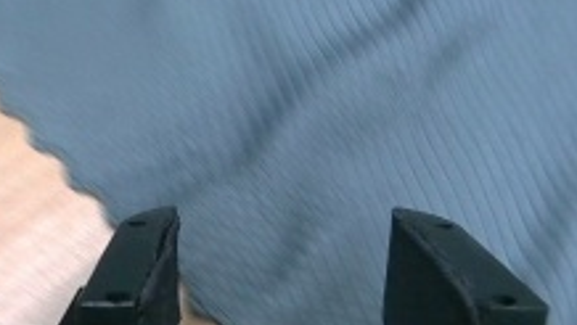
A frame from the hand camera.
**Estimate the real-world distance between the cloth at x=461, y=104 and the spot at x=525, y=257.**
approx 3.8 cm

**Compute the norm of the vector from the spot at x=51, y=128 to the spot at x=551, y=151.**
roughly 11.2 cm

**Depth of the cloth at x=461, y=104 from the viewer?**
Its depth is about 13.9 cm.

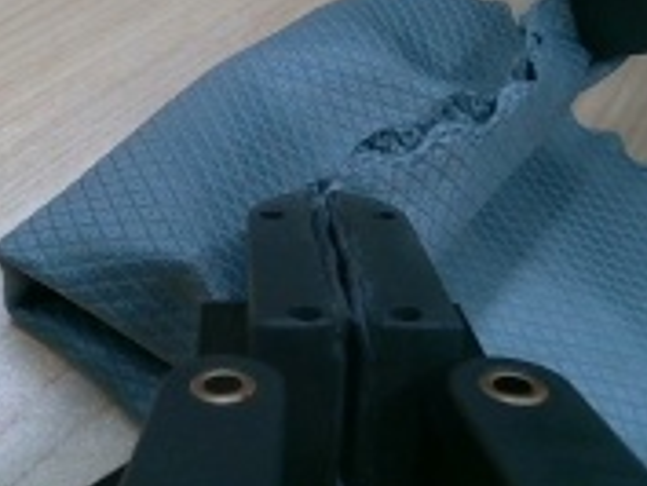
**Estimate the real-world distance between the spot at x=16, y=451 and the spot at x=246, y=454.**
approx 7.0 cm

**Compute the norm of the vector from the spot at x=645, y=173 to the spot at x=429, y=133.**
roughly 7.7 cm

**Depth of the spot at x=645, y=173 from the viewer?**
Its depth is about 17.8 cm.

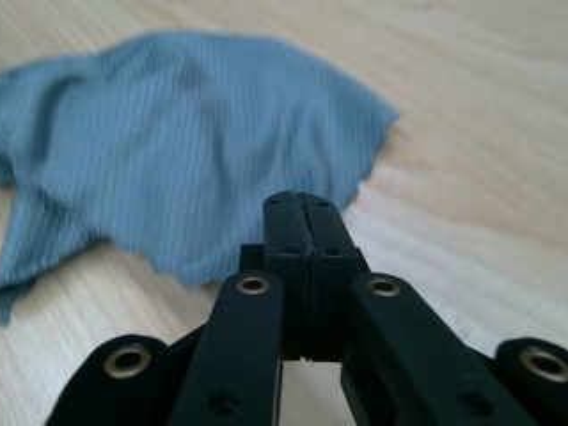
**Estimate the real-world distance between the spot at x=252, y=309 and the cloth at x=173, y=134.**
approx 11.0 cm

**Compute the norm of the vector from the spot at x=78, y=192 to the spot at x=329, y=153.**
roughly 9.9 cm

**Depth of the cloth at x=173, y=134 from the viewer?**
Its depth is about 15.6 cm.

